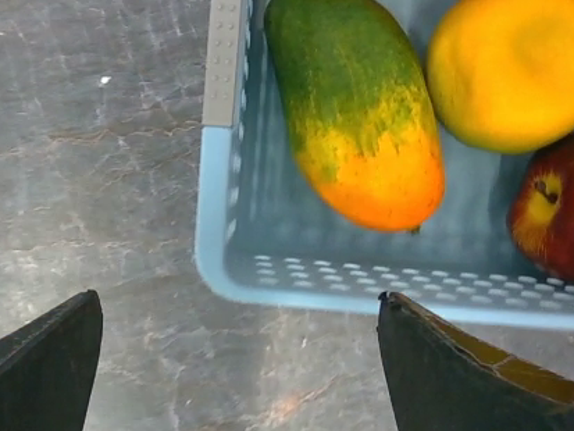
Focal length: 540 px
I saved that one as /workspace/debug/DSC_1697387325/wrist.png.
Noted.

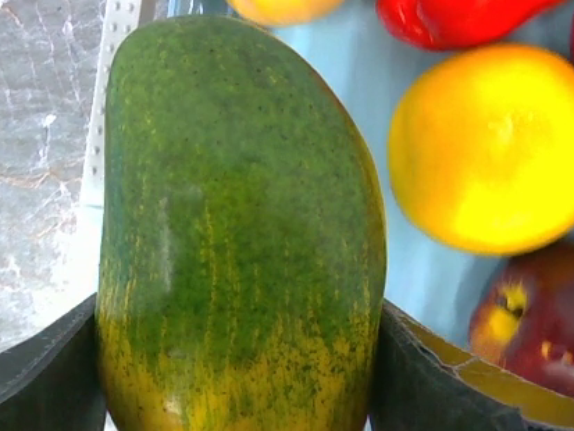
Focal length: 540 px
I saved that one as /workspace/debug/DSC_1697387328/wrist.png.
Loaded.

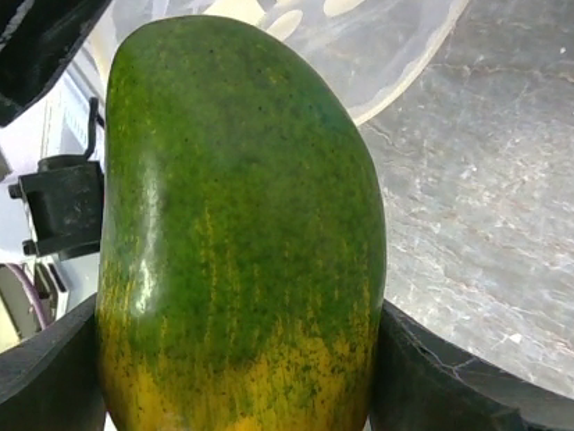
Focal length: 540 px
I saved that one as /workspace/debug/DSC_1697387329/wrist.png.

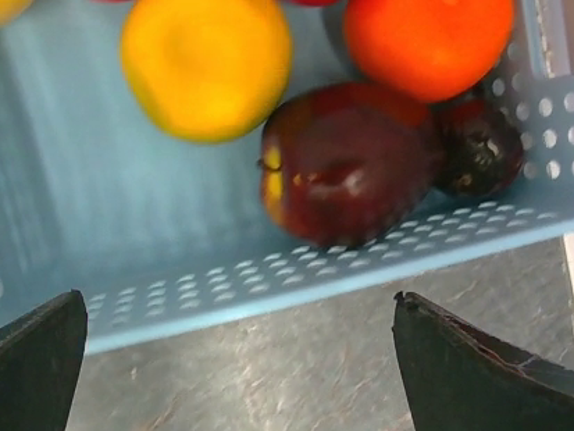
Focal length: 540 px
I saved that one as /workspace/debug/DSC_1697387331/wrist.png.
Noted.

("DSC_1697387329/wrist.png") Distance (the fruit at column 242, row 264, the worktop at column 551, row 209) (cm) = 23
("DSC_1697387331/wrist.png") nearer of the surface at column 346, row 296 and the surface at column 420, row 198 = surface at column 420, row 198
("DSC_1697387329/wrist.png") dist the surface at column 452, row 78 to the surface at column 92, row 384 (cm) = 26
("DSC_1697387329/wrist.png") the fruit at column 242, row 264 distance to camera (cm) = 10
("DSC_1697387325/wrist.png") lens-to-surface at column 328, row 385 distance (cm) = 30
